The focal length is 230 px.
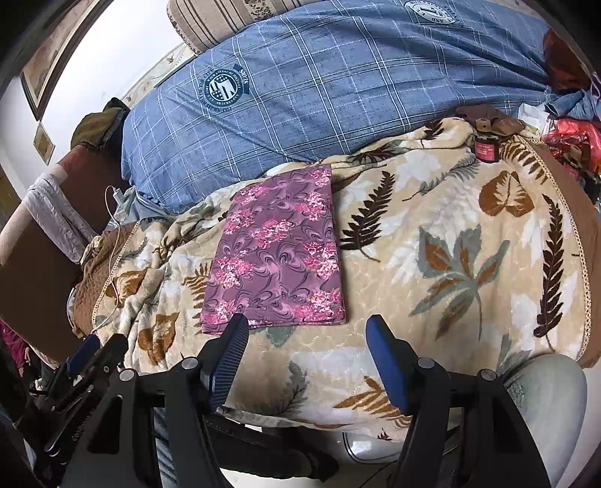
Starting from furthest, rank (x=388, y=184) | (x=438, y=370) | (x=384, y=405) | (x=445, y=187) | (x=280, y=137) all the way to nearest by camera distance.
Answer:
(x=280, y=137) → (x=388, y=184) → (x=445, y=187) → (x=384, y=405) → (x=438, y=370)

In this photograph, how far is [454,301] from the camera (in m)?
0.224

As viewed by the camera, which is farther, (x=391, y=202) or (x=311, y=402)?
(x=391, y=202)

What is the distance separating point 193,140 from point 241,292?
49.8 cm

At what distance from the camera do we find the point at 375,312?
26.4 centimetres

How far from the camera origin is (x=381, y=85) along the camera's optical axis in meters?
0.380

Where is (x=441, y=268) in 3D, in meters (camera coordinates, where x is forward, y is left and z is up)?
(0.251, -0.169, -0.015)

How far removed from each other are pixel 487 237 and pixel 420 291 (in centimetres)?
13.1

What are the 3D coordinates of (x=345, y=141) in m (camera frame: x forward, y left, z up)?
(0.482, -0.095, 0.265)

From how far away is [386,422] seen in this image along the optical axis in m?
0.232

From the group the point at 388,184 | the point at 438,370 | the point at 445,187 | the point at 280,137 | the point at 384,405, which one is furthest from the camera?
the point at 280,137

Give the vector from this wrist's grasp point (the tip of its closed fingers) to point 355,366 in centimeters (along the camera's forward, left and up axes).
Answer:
(11.5, -5.8, -9.3)

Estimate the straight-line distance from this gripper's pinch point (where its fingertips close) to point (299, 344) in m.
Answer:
0.173

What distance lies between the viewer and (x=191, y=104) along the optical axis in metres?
0.486

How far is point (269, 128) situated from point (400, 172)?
32.6cm

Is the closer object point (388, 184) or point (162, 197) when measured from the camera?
point (388, 184)

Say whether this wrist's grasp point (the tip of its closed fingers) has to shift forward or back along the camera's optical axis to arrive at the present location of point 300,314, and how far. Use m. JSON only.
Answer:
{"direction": "forward", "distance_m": 0.154}

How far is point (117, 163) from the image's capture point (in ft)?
2.168

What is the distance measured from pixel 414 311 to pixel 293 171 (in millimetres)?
328

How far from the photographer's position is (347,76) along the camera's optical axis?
38.3cm

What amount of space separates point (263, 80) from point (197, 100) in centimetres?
20.2

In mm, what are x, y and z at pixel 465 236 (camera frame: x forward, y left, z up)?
(258, -218, 26)

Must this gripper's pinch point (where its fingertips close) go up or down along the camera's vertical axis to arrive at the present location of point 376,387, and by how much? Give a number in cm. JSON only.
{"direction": "down", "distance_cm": 11.4}

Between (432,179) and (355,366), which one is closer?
(355,366)

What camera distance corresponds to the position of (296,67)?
39.5 centimetres

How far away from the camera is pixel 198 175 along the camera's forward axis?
59.5 cm

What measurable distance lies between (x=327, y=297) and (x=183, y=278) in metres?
0.327
